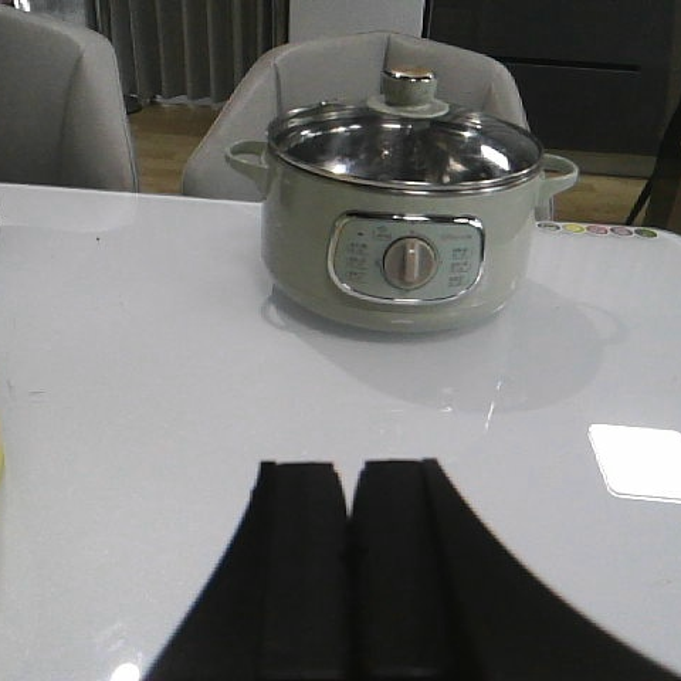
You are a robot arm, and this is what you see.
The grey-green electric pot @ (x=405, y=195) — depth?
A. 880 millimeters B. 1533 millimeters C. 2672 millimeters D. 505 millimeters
D
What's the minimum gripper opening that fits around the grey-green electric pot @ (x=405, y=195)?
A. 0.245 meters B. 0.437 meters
A
